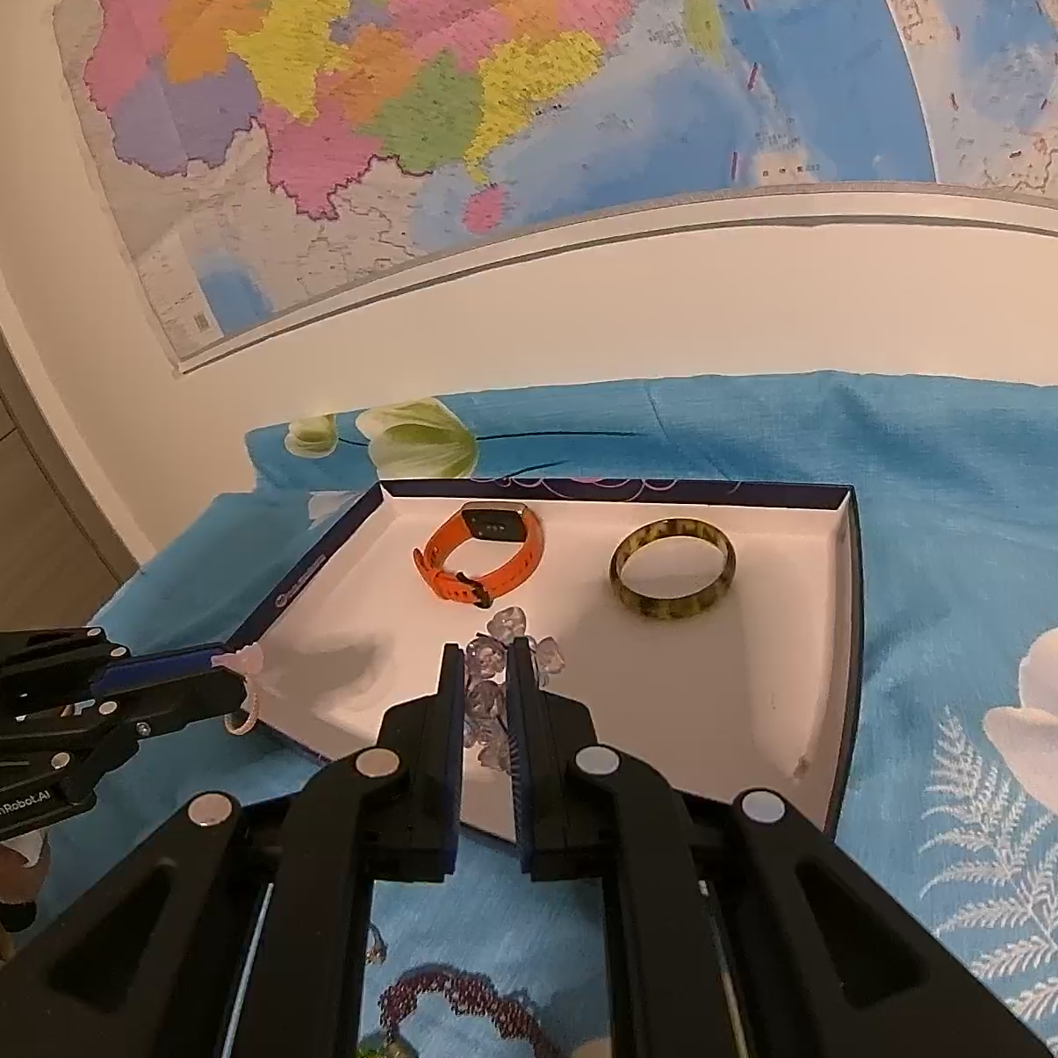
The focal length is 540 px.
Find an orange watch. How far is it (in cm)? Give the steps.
Position in the image: (479, 519)
Edges: (436, 594), (531, 511)
Span in pixels = sqrt((531 - 436)^2 + (594 - 511)^2) = 126 px
Real span ≈ 6.7 cm
Distance = focal length * real span / span in pixels = 540 * 6.7 / 126 = 28.7 cm
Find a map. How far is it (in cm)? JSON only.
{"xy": [309, 107], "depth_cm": 29.6}
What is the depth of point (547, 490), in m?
0.302
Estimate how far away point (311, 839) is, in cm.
6.0
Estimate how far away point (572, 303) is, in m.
0.324
